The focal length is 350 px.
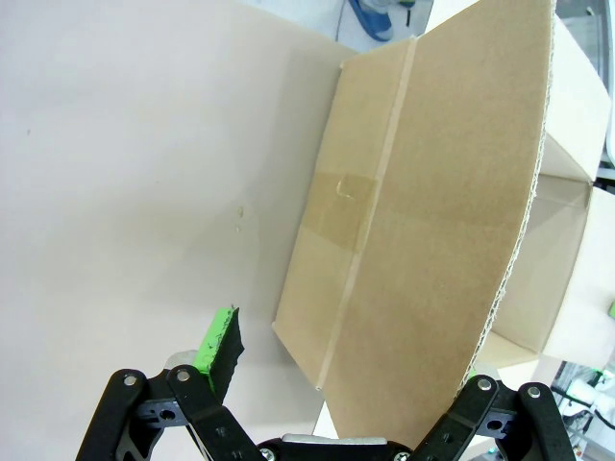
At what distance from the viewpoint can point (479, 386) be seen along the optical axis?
0.090 m

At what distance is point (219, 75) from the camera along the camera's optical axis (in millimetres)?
256

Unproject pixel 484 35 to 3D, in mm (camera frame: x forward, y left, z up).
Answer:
(108, -69, 78)

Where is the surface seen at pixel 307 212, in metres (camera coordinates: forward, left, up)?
(0.302, 0.001, 0.020)

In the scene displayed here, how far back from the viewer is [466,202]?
113 mm

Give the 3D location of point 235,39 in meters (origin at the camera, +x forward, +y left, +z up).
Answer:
(0.253, 0.060, 0.162)

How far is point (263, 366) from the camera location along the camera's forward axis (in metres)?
0.333

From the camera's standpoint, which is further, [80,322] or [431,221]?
[80,322]

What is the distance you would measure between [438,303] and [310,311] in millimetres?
151

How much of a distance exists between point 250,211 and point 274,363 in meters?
0.157

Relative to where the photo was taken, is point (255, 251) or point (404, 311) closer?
point (404, 311)

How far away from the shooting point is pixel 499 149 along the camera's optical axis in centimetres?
10.0

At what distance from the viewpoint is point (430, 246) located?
5.08 inches

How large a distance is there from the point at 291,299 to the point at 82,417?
0.249 meters

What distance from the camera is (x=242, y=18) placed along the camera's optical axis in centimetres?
25.0

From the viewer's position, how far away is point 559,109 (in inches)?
10.35

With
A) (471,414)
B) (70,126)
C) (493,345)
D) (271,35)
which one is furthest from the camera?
(493,345)

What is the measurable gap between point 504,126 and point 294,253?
23.3 centimetres

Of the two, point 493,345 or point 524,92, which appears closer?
point 524,92

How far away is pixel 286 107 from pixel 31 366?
1.104 ft

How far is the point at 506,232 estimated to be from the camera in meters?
0.094

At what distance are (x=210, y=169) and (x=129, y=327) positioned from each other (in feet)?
0.508

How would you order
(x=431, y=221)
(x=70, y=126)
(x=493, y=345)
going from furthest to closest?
(x=493, y=345) > (x=70, y=126) > (x=431, y=221)
